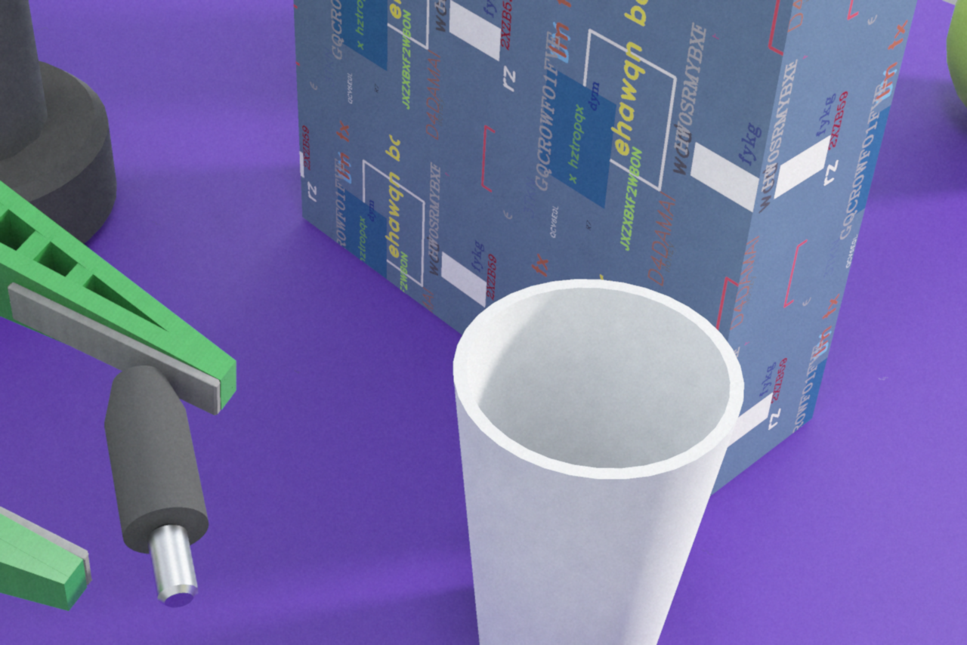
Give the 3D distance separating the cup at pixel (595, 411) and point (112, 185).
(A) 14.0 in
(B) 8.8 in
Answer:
B
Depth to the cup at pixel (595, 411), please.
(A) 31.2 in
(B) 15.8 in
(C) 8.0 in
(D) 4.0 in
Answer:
B
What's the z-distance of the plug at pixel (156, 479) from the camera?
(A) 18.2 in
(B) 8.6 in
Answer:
B
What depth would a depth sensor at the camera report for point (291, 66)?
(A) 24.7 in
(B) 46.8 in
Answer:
A
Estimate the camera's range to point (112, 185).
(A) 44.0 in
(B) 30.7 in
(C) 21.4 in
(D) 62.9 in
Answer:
C
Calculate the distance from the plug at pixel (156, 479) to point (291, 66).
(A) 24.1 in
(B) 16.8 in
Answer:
B
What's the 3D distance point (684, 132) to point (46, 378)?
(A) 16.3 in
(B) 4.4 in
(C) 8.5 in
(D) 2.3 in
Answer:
C
